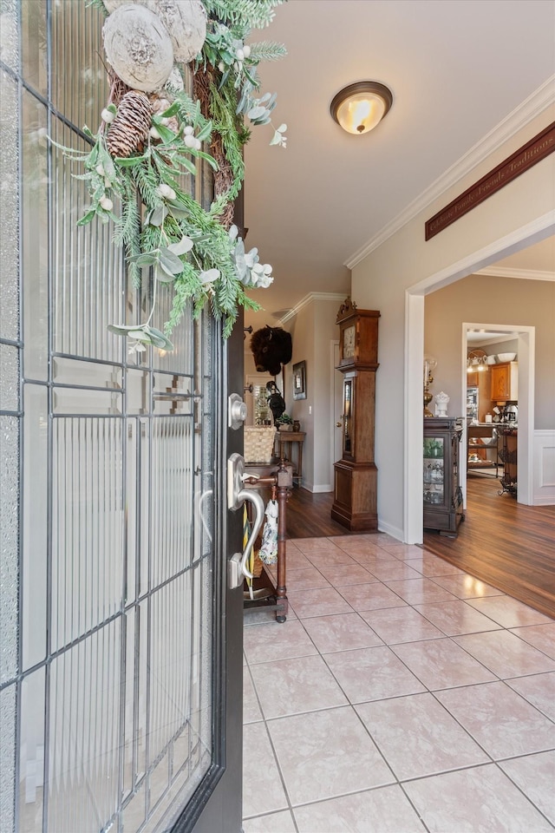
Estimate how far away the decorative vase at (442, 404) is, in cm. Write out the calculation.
Opposite edges: (441, 391), (441, 417)
True size ≈ 29.3 cm
Apparent size = 417 - 391 = 26 px
Focal length ≈ 400 px
Distance from the camera = focal length × true size / apparent size = 400 × 29.3 / 26 = 450.8 cm
